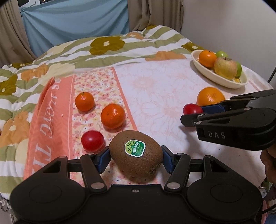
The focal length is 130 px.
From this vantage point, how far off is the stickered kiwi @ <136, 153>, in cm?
roughly 12.1 cm
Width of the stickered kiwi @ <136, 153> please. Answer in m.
roughly 0.058 m
